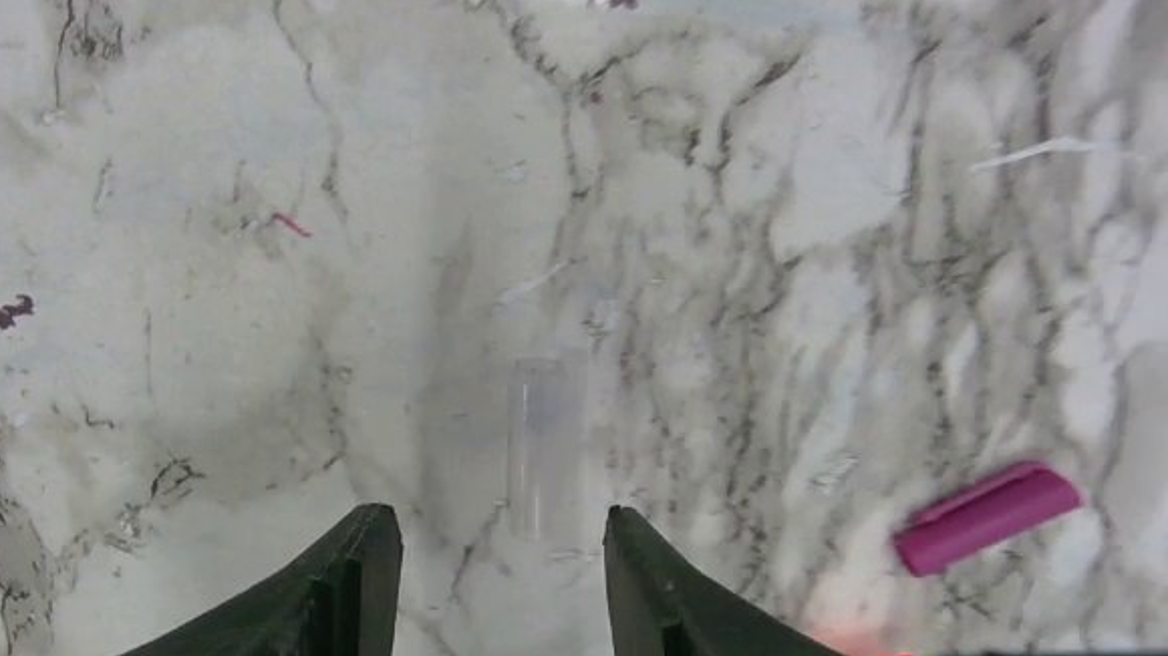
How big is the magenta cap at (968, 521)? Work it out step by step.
Physical size ~ 4.1 cm
Edges: (898, 554), (1061, 479)
Size in pixels = sqrt((1061 - 898)**2 + (554 - 479)**2) = 179 px
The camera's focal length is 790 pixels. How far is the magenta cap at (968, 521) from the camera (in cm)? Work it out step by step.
Depth = focal length * physical size / size in pixels = 790 * 4.1 / 179 = 18.1 cm
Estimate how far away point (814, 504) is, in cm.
19.0
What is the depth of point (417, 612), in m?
0.193
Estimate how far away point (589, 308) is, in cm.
16.9
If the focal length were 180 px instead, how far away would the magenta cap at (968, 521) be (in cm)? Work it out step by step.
Depth = focal length * physical size / size in pixels = 180 * 4.1 / 179 = 4.1 cm
